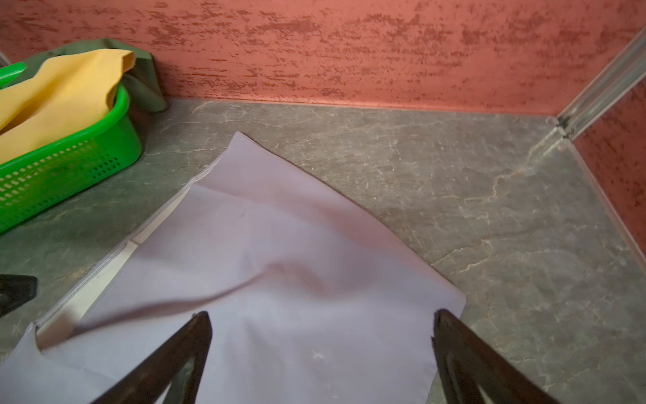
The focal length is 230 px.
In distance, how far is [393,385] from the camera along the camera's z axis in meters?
0.229

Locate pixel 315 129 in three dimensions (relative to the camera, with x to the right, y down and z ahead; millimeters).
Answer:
(-8, -120, 426)

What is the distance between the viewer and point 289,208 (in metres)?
0.339

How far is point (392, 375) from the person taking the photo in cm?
23.4

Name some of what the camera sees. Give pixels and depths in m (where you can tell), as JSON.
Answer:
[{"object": "dark green skirt", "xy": [142, 76]}, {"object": "mustard-yellow skirt", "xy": [58, 97], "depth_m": 0.352}]

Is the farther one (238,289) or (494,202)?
(494,202)

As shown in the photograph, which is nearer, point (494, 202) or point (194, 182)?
point (494, 202)

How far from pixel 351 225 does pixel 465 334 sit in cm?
24.5

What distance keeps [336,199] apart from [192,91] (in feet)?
1.366

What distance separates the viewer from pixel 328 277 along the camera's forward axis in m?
0.286

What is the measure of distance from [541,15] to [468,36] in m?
0.093

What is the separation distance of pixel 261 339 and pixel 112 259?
0.769 ft

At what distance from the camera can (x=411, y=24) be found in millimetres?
354

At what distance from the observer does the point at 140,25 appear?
40.3 cm

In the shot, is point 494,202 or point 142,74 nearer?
point 494,202

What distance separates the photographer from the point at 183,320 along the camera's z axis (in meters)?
0.266

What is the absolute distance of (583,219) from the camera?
12.40 inches

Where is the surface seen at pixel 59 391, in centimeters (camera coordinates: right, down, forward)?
(-27.1, 18.9, 23.6)
